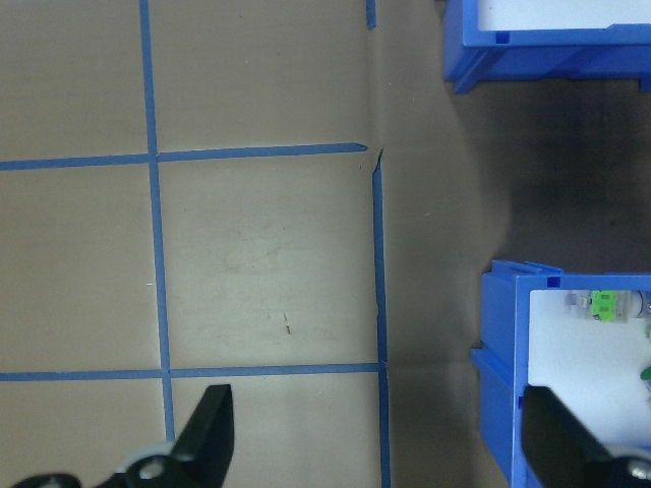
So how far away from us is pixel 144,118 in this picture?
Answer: 20.1 inches
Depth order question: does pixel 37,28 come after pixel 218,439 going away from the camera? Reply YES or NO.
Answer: YES
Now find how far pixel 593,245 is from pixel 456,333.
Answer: 6.7 inches
